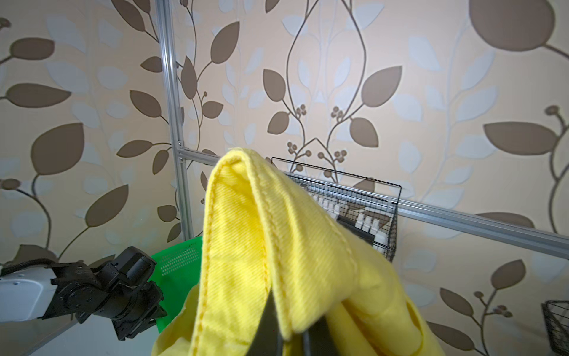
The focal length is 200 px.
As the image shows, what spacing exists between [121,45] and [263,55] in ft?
1.52

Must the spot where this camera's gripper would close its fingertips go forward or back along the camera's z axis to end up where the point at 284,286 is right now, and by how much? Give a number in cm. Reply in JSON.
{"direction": "back", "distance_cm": 2.6}

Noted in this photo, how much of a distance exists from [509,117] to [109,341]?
3.557ft

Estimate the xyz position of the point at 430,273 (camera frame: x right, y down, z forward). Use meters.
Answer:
(0.356, 0.240, 0.511)

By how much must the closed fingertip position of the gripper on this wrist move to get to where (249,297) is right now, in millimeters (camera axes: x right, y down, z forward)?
(-22, 13, 14)

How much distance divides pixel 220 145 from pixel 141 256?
405 mm

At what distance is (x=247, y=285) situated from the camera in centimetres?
11.0

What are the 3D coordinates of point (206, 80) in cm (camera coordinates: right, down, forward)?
(-30.0, -30.6, 70.3)

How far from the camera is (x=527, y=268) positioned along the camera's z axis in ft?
1.39

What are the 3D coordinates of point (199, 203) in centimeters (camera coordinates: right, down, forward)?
(-40.8, 12.5, 88.1)

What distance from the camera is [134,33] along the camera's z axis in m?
0.65

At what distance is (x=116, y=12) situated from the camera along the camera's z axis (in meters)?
0.60

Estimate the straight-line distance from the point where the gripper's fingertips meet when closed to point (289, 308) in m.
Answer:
0.03

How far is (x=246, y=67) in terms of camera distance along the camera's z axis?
61.9cm

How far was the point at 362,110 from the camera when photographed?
1.629ft

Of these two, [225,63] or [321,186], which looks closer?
[321,186]

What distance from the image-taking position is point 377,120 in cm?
48.7

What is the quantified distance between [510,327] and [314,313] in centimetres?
69.9

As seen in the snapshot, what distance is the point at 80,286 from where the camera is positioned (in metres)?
0.37

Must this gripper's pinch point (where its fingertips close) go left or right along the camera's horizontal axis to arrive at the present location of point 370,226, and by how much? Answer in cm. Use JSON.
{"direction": "right", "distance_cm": 15.3}

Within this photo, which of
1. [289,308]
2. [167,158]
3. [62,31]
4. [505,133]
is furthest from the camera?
[167,158]

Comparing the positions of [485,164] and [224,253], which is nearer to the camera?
[224,253]

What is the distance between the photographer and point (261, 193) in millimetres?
82

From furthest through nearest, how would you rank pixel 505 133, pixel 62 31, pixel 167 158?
pixel 167 158, pixel 62 31, pixel 505 133

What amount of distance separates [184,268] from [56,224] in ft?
1.30

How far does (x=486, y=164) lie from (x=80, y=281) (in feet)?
2.69

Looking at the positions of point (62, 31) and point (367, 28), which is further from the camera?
point (62, 31)
